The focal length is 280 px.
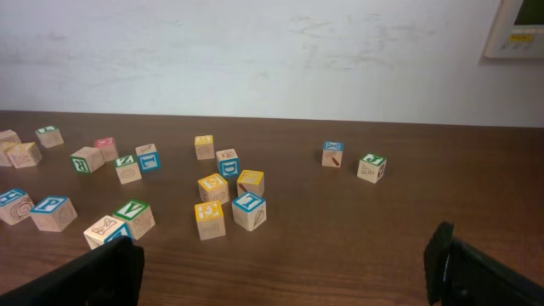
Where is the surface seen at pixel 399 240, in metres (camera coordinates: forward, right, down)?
(0.319, 0.152, 0.102)

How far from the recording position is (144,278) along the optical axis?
28.0cm

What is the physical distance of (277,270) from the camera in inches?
11.24

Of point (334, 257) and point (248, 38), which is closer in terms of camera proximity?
point (334, 257)

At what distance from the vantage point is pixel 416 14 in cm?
50.2

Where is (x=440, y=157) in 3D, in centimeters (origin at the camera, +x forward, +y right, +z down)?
(47.9, 29.9, 1.0)

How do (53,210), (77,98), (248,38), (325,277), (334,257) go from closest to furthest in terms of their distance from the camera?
(325,277)
(334,257)
(53,210)
(248,38)
(77,98)

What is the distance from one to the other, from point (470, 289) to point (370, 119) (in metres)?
0.576

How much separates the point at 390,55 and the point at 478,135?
240 mm

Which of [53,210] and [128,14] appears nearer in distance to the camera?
[53,210]

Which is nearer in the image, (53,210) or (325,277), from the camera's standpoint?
(325,277)

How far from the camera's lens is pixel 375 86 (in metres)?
0.576

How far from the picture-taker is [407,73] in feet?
1.821

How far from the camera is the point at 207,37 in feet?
1.847

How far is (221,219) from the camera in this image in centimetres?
31.5

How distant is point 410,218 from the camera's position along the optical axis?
349 millimetres

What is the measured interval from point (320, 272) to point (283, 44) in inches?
17.13

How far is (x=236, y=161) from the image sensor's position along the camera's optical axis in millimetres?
427

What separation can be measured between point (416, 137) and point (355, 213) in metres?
0.284

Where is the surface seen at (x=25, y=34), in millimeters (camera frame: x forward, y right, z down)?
(602, -538, -259)

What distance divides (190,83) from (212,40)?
0.362 feet

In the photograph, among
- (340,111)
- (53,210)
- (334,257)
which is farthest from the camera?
(340,111)

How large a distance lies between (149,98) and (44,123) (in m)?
0.245
